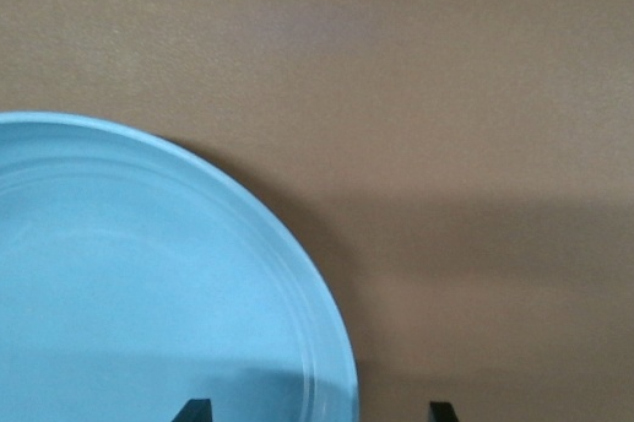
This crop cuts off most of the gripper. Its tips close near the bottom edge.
In the camera picture, the vertical way to aim at the blue plate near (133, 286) is up.
Measured along the approach axis, the fingertips are short of the blue plate by 0.6 inches.
Measured sideways from the fingers, the position of the blue plate is 2.8 inches left.
